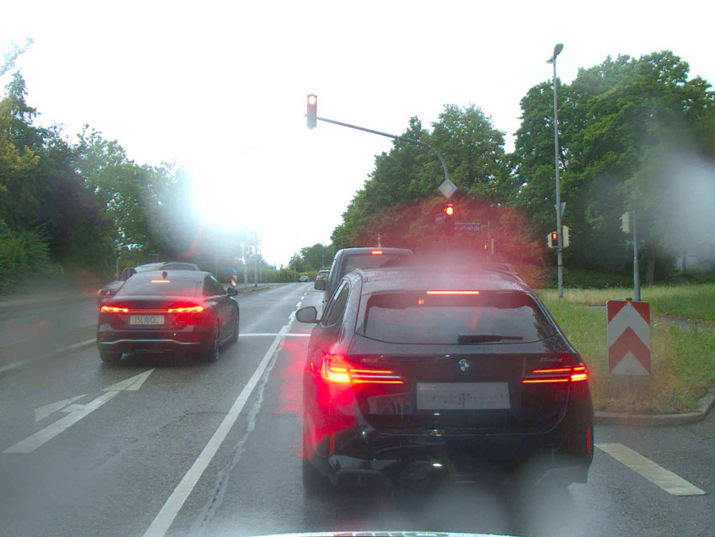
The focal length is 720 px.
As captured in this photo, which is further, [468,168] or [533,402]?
[468,168]

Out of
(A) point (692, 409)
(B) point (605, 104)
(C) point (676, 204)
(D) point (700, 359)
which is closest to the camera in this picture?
(A) point (692, 409)

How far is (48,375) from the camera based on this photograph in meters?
10.3

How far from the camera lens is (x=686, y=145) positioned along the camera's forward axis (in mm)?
18543

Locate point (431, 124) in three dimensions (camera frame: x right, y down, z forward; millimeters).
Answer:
(6332, -11723, 61744)

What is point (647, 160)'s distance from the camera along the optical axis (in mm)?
19538

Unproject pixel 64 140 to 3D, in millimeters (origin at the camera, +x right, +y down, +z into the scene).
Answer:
(-16603, -6914, 40764)

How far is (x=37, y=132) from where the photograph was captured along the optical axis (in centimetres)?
3729

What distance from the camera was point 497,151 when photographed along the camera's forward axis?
60.3 meters

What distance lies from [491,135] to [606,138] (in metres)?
17.9

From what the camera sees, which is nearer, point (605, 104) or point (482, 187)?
point (605, 104)

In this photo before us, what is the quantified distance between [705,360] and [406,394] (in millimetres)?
6463

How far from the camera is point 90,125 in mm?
74347

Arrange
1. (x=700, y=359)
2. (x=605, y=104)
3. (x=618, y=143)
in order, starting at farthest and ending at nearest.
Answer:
(x=618, y=143)
(x=605, y=104)
(x=700, y=359)

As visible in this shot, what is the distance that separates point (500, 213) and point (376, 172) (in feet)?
52.9

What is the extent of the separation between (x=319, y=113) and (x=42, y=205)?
24.5m

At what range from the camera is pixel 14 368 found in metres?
10.2

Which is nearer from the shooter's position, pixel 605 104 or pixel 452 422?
pixel 452 422

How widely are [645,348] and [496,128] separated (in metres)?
54.3

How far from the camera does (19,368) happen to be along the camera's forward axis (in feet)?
33.9

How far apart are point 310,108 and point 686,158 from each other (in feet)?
32.3

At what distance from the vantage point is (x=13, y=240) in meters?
35.7

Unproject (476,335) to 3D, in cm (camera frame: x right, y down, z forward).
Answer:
(68, 37, 417)
